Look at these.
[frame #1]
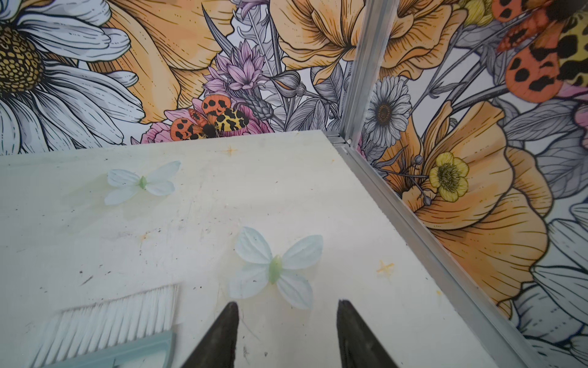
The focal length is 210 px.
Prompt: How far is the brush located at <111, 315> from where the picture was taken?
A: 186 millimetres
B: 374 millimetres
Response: A: 186 millimetres

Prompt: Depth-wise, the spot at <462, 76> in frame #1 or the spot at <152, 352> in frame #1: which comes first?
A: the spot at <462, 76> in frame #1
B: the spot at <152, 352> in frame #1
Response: B: the spot at <152, 352> in frame #1

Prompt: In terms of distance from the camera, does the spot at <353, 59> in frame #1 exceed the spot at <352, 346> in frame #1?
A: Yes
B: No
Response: A: Yes

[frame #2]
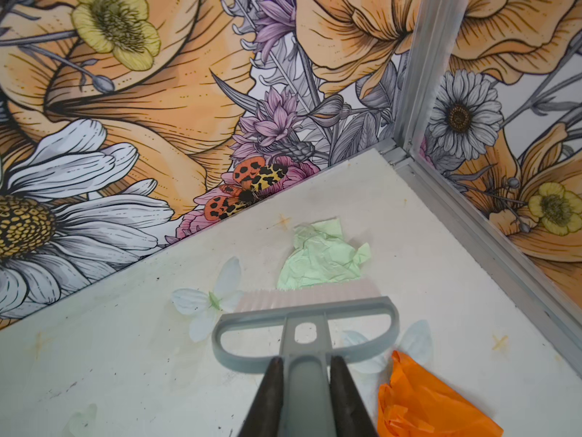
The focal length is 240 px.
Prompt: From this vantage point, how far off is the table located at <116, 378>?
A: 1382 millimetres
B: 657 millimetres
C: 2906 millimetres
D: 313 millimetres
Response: D: 313 millimetres

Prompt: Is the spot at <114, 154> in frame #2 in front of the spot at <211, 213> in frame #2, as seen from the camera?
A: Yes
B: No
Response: A: Yes

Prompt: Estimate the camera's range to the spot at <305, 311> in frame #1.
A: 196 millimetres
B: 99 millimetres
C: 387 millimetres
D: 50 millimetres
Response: A: 196 millimetres

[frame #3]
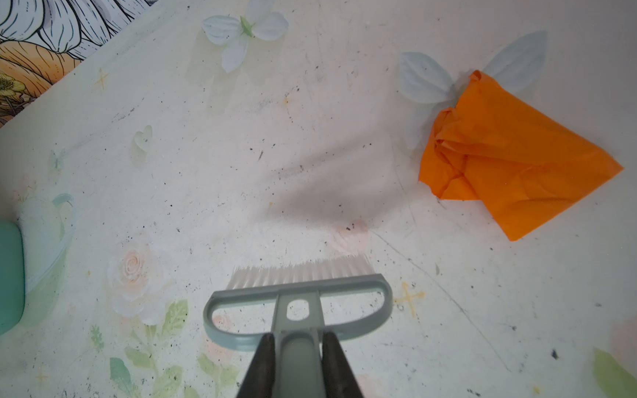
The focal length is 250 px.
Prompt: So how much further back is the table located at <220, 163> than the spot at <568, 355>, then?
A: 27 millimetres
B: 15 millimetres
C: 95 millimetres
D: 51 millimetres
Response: C: 95 millimetres

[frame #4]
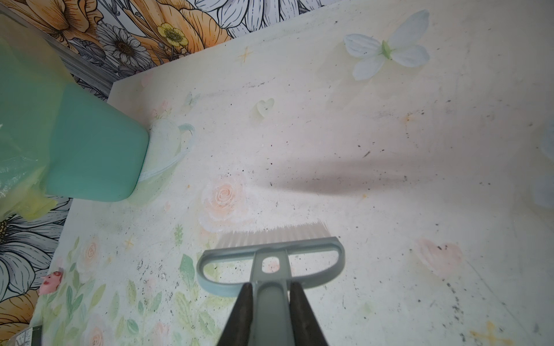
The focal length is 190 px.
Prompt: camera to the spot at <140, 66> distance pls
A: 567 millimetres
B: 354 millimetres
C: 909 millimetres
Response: A: 567 millimetres

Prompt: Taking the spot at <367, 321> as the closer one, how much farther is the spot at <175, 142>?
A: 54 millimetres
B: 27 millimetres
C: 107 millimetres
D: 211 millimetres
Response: D: 211 millimetres

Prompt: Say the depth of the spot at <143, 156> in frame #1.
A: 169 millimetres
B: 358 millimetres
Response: B: 358 millimetres

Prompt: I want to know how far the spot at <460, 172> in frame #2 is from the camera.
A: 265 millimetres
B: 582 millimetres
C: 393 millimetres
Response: C: 393 millimetres

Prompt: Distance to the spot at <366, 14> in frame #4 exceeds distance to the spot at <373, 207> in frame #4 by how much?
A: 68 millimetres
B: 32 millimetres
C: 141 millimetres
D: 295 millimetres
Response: A: 68 millimetres

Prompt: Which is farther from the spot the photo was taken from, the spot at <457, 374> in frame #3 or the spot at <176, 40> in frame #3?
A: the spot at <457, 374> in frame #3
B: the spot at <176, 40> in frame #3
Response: B: the spot at <176, 40> in frame #3

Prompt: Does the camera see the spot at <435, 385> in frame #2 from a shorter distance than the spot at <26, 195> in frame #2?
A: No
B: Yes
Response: B: Yes

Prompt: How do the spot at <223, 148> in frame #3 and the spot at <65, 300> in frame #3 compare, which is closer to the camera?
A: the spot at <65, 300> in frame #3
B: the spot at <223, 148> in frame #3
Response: B: the spot at <223, 148> in frame #3

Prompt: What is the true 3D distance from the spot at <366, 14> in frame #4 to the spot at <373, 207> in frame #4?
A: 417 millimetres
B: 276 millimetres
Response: B: 276 millimetres

